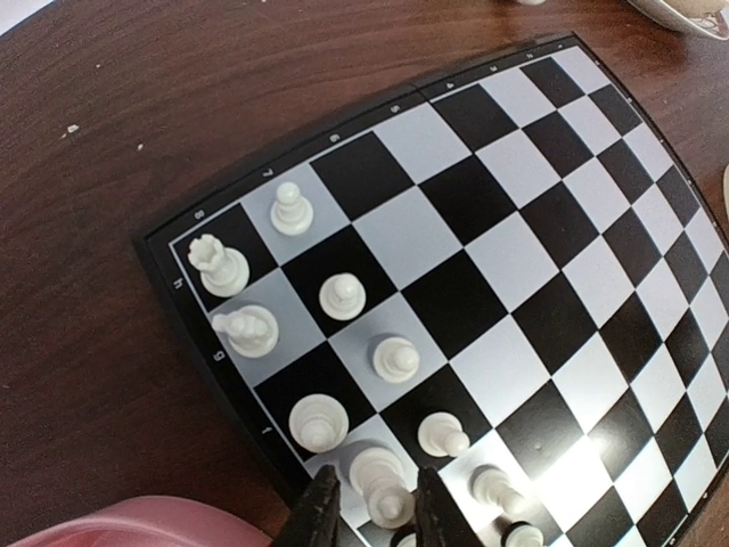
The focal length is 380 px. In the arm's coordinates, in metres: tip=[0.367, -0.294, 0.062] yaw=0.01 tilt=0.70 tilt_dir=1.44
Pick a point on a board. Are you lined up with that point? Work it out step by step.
Board: pixel (525, 233)
Going straight down, the gripper lands at: (372, 469)
Error right in the picture ≈ 0.066 m
Error up in the picture ≈ 0.087 m
Picture right, in the arm's axes = (cos(yaw), sin(yaw)) = (cos(0.01), sin(0.01)) = (1.000, 0.010)
Picture up, in the arm's axes = (-sin(yaw), cos(yaw)) = (-0.010, 1.000)
Move = error right × picture right + error up × picture up = 0.066 × (1.000, 0.010) + 0.087 × (-0.010, 1.000) = (0.065, 0.088) m
Target = tip + move = (0.367, -0.294) + (0.065, 0.088) = (0.432, -0.206) m
Length of the move = √(0.065² + 0.088²) = 0.109 m
Lined up (within 0.02 m)? 0.109 ≥ 0.02, so no
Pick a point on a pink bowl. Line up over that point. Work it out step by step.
Pink bowl: pixel (150, 521)
Going straight down, the gripper lands at: (372, 469)
Error right in the picture ≈ -0.073 m
Error up in the picture ≈ -0.024 m
Picture right, in the arm's axes = (cos(yaw), sin(yaw)) = (cos(0.01), sin(0.01)) = (1.000, 0.010)
Picture up, in the arm's axes = (-sin(yaw), cos(yaw)) = (-0.010, 1.000)
Move = error right × picture right + error up × picture up = -0.073 × (1.000, 0.010) + (-0.024) × (-0.010, 1.000) = (-0.073, -0.025) m
Target = tip + move = (0.367, -0.294) + (-0.073, -0.025) = (0.294, -0.319) m
Length of the move = √((-0.073)² + (-0.025)²) = 0.077 m
Lined up before moving (within 0.02 m)? 0.077 ≥ 0.02, so no
